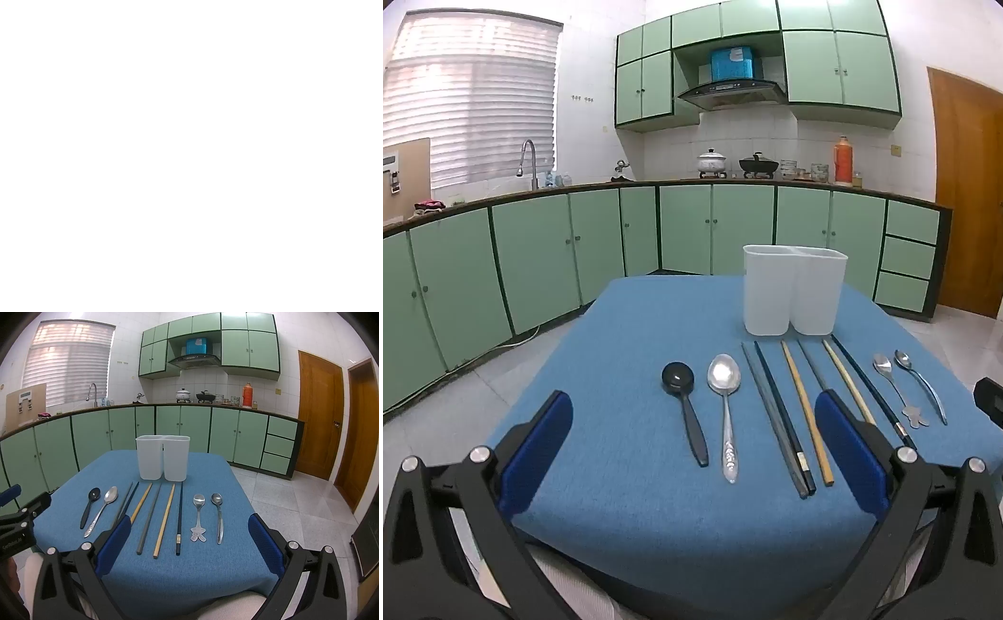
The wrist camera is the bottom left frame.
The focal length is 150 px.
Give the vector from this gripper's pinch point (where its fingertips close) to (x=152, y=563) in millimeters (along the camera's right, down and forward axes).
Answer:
(-58, 100, 57)

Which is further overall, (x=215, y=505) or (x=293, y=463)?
(x=293, y=463)

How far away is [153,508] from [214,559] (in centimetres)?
17.0

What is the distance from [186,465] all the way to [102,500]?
0.813ft

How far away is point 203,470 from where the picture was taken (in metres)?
0.509

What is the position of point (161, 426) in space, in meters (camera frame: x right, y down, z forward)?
(-0.450, -0.759, 2.197)

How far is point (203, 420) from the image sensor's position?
1847mm

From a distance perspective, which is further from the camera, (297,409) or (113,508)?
(297,409)

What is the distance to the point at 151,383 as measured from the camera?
2490 mm

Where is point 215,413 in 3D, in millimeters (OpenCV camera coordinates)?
(334, -767, 1729)

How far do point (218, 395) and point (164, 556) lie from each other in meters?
1.924

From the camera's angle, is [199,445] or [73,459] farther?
[199,445]

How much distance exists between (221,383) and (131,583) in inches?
99.41

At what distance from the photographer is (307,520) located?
933mm

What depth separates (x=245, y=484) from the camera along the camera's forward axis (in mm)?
1485

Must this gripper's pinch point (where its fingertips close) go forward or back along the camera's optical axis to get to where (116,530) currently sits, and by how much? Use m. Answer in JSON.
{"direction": "back", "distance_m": 0.046}

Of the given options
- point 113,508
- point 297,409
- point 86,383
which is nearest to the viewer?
point 113,508

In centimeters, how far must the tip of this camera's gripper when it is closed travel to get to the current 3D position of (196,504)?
20.3

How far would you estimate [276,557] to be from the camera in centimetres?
6.2

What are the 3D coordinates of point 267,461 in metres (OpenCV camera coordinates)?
(0.975, -0.158, 1.641)

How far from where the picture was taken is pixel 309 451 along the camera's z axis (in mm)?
1716

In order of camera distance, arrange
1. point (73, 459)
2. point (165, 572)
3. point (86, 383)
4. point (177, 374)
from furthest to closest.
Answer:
point (177, 374) > point (86, 383) > point (73, 459) > point (165, 572)

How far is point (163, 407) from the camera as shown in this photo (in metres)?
2.043

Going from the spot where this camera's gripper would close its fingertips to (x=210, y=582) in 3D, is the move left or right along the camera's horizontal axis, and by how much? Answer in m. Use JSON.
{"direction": "right", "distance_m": 0.029}

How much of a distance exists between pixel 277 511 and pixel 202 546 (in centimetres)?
114.4

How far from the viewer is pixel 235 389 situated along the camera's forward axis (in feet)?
6.337

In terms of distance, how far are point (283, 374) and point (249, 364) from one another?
68.4 centimetres
